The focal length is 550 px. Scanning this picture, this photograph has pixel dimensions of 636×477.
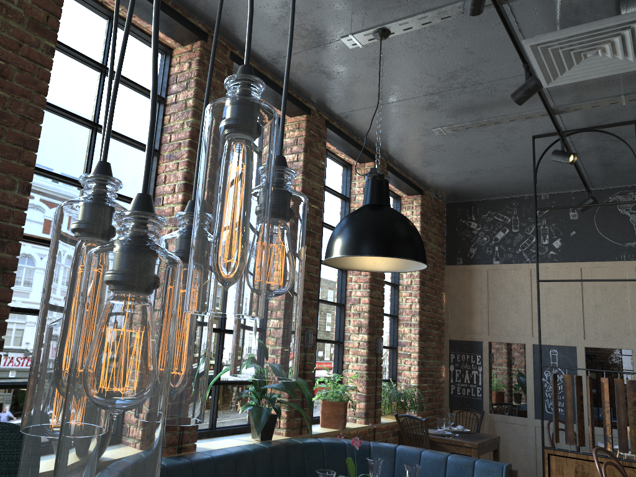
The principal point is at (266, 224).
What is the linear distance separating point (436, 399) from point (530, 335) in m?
1.23

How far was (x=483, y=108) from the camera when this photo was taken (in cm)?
422

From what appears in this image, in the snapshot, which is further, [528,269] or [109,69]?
[528,269]

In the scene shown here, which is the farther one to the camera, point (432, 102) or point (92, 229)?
point (432, 102)

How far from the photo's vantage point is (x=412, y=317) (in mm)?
5932

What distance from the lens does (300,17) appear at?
3.24m

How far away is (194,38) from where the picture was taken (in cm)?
332

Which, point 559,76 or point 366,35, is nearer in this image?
point 559,76

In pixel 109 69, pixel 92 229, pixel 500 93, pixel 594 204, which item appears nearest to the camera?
pixel 92 229

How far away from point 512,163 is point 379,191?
3.11 m

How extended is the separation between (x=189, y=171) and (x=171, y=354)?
279 cm

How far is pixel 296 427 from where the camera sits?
3863mm

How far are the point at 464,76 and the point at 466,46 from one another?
1.30 feet

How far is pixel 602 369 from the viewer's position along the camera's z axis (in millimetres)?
5477

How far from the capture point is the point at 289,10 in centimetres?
317

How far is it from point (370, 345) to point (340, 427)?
2.74 ft

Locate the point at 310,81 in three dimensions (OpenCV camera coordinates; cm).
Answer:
(32, -104, 400)

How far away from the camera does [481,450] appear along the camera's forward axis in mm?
4848

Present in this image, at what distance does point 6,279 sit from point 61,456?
2.08m

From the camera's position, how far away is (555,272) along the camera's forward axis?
5914 mm

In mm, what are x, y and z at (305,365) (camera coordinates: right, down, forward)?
(289, 1031, 4000)

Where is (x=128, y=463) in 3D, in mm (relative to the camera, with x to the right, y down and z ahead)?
(-97, 169, 386)

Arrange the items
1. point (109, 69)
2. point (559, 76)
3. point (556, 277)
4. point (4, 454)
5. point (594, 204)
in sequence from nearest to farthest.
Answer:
point (109, 69) → point (4, 454) → point (559, 76) → point (594, 204) → point (556, 277)
